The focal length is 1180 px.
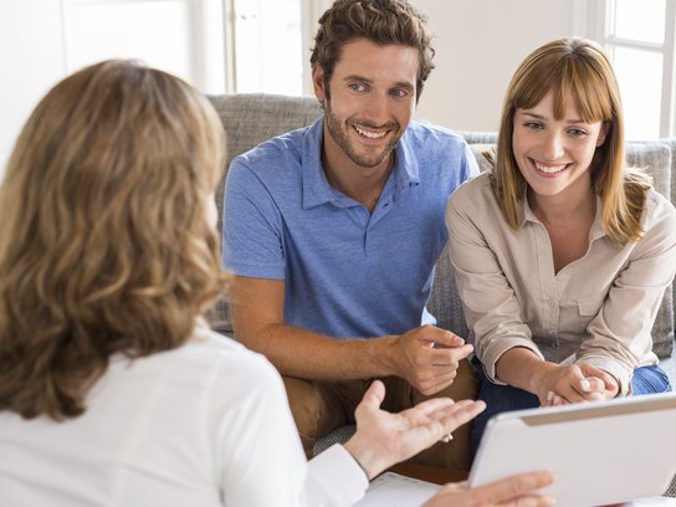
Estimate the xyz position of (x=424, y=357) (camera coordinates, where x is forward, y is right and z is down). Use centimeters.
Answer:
(197, 14, 17)

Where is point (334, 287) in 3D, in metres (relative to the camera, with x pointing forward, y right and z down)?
(2.30, -0.01, 0.07)

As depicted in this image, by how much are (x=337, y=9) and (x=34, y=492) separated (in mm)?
1382

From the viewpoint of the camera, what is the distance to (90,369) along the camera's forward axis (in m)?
1.13

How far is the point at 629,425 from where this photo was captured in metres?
1.49

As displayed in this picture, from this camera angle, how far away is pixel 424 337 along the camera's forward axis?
197cm

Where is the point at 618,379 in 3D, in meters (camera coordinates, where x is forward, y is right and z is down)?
(2.08, 0.49, 0.22)

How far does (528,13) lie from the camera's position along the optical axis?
3.98 meters

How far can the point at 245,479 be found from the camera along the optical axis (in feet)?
3.83

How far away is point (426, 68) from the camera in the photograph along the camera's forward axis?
2.34 m

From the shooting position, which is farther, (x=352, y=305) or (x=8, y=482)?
(x=352, y=305)

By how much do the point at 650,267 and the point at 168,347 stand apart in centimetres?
127

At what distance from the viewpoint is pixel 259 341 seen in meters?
2.20

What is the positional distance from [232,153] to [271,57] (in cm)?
264

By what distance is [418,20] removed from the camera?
231cm

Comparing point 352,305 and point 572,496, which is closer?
point 572,496

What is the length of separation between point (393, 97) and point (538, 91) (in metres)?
0.30

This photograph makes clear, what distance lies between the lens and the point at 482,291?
2219mm

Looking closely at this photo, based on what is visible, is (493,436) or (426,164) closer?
(493,436)

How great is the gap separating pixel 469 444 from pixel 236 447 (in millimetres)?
1115

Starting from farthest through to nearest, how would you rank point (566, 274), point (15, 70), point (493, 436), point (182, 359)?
point (15, 70) > point (566, 274) > point (493, 436) > point (182, 359)

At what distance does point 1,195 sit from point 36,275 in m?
0.10

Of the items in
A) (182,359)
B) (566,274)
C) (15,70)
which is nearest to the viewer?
(182,359)
